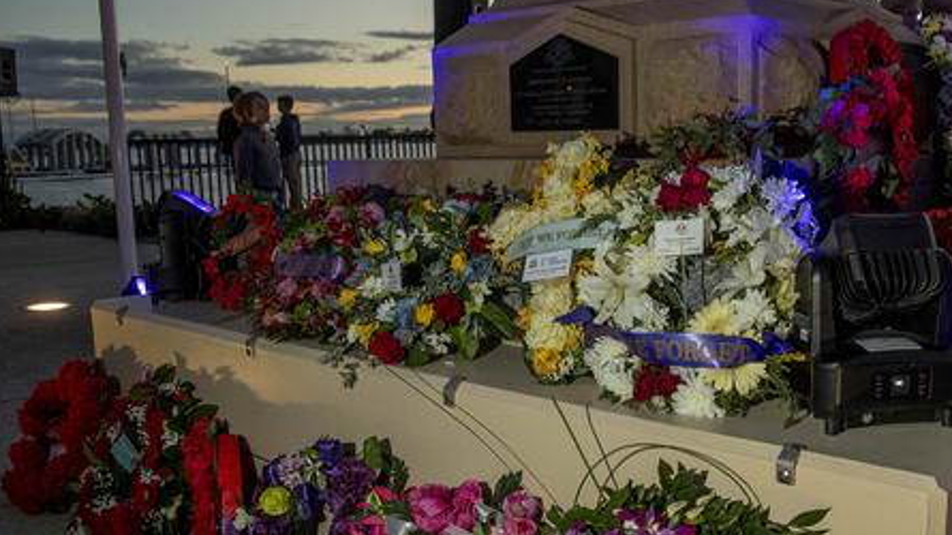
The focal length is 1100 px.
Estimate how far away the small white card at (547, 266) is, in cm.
282.7
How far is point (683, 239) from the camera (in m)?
2.480
